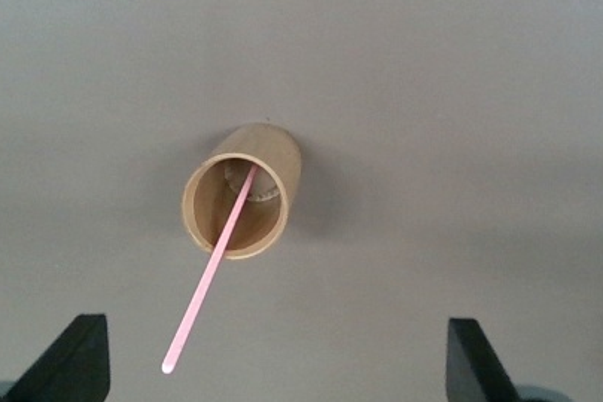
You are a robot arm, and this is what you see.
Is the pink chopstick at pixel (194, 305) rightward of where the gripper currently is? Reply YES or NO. NO.
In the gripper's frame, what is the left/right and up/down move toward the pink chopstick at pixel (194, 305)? Left 0.071 meters and down 0.086 meters.
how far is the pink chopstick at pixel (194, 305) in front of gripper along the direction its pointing 0.206 meters.
